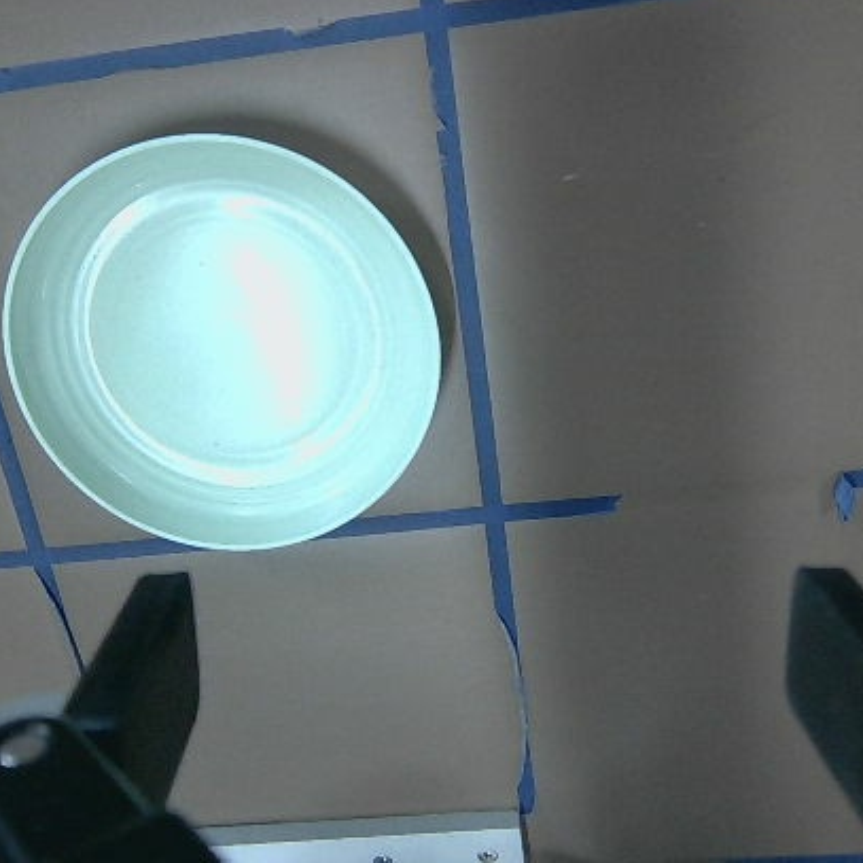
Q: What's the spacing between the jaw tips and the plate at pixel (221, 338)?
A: 320 mm
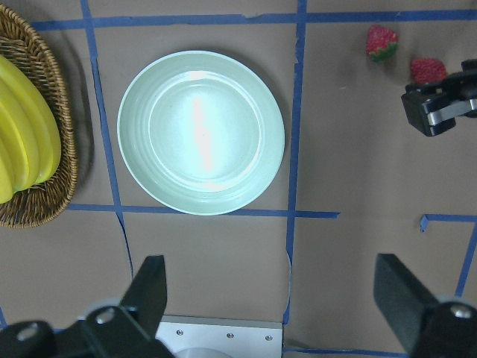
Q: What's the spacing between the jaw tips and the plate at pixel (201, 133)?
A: 284 mm
